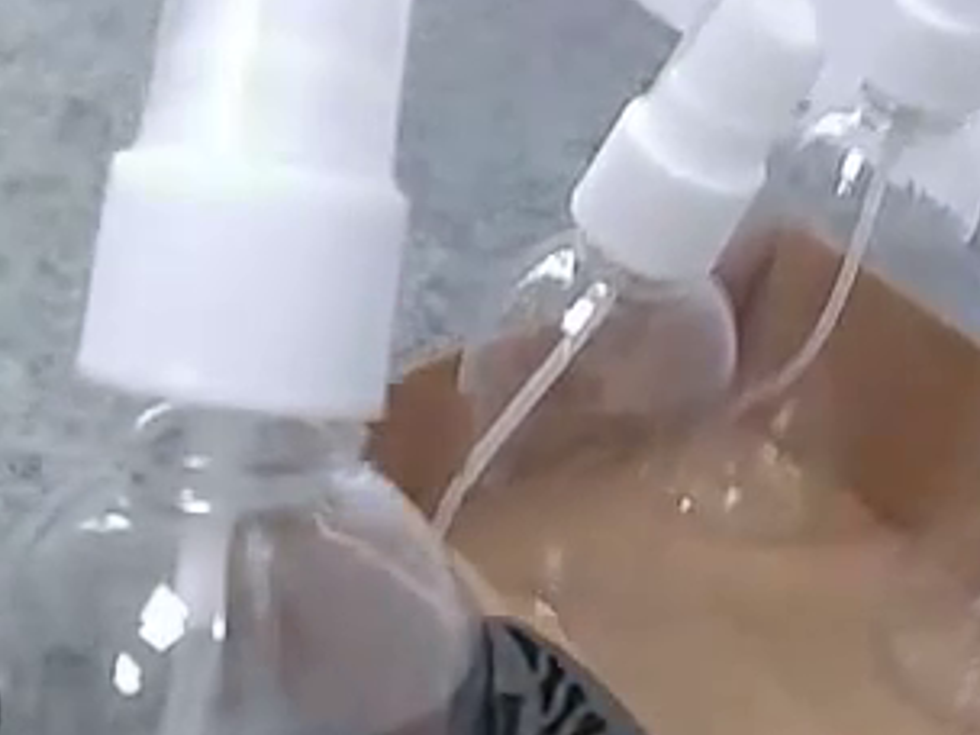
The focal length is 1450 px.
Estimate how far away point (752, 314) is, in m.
0.348
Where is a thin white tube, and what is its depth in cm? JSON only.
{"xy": [207, 536], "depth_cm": 10.9}
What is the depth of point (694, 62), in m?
0.203
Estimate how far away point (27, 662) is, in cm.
11.4
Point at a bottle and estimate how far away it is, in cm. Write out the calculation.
Location: (604, 340)
Edge pixels: (506, 478), (817, 63)
Size in pixels = √((817 - 506)² + (478 - 63)²) = 519 px
Real size ≈ 8.3 cm
Depth = focal length · real size / size in pixels = 1450 · 8.3 / 519 = 23.2 cm
